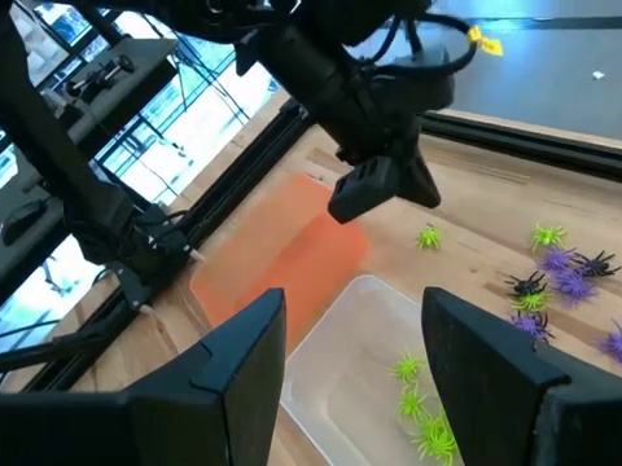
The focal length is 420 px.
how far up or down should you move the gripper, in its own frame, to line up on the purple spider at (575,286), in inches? Down by 3.9 inches
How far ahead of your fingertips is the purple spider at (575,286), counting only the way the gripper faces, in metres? 0.195 metres
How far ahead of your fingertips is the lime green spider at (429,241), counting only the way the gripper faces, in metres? 0.300 metres
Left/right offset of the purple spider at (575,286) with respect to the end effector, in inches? Right by 7.4 inches
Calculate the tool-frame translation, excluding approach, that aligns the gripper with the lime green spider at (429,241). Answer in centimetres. Right by 9.9 centimetres; down by 10.1 centimetres
